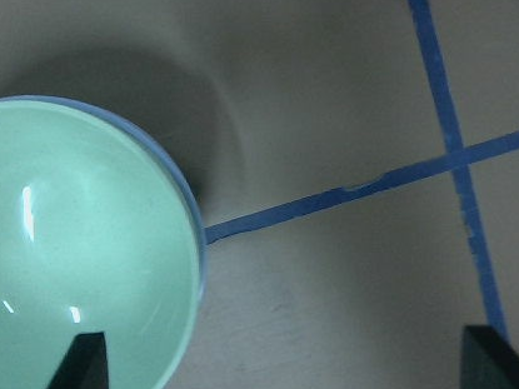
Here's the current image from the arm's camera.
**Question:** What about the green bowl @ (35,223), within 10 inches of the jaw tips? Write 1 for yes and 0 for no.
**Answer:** 1

